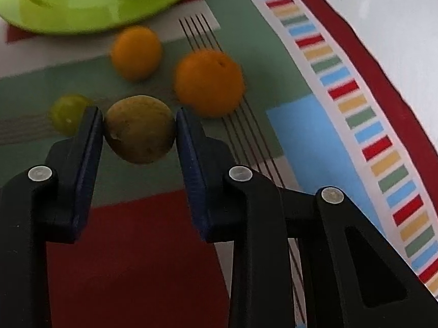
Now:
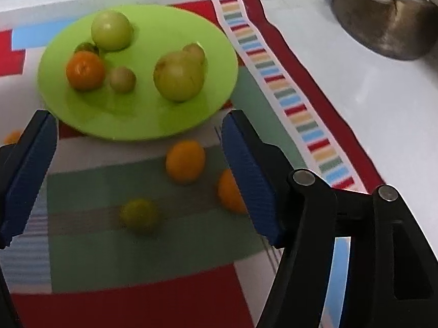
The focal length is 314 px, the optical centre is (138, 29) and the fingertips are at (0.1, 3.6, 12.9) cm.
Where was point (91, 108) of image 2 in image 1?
[41, 7]
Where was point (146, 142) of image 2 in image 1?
[98, 37]
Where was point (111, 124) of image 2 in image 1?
[59, 21]
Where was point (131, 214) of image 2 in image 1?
[62, 114]
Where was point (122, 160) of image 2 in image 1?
[69, 58]
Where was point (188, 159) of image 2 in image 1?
[138, 46]
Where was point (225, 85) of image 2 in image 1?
out of view
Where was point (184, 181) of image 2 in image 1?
[135, 73]
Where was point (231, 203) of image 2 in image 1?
[189, 94]
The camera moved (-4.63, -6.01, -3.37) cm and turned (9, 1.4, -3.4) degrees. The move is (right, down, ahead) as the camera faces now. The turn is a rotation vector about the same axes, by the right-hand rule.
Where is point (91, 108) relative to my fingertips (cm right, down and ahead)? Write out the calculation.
In image 1: (41, 7)
Lens distortion: small
Without the rotation = (41, 7) rotated by (-9, -1.4, 3.4) degrees = (33, 50)
Disparity in x = 33 - 91 = -58 px
Pixels from centre = 33 - 138 = -105 px
Depth = (focal length · move right - pixels from centre · move ahead) / disparity = (314 · (-4.63) - (-105) · (-3.37)) / (-58) = (-1453.82 - 353.85) / (-58) = -1807.67 / (-58) = 31.2 cm
Right of the camera ≈ -4.8 cm
Down from the camera ≈ 8.1 cm
Offset = (right, down, depth) - fingertips = (-4.8, 8.1, 31.2) - (0.1, 3.6, 12.9) = (-4.9, 4.5, 18.3) cm
Between the fingers? no
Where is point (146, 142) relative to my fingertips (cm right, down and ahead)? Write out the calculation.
In image 1: (98, 37)
Lens distortion: small
Without the rotation = (98, 37) rotated by (-9, -1.4, 3.4) degrees = (88, 84)
Disparity in x = 88 - 146 = -58 px
Pixels from centre = 88 - 138 = -50 px
Depth = (focal length · move right - pixels from centre · move ahead) / disparity = (314 · (-4.63) - (-50) · (-3.37)) / (-58) = (-1453.82 - 168.5) / (-58) = -1622.32 / (-58) = 28.0 cm
Right of the camera ≈ 0.7 cm
Down from the camera ≈ 10.5 cm
Offset = (right, down, depth) - fingertips = (0.7, 10.5, 28.0) - (0.1, 3.6, 12.9) = (0.6, 6.9, 15.1) cm
Between the fingers? no
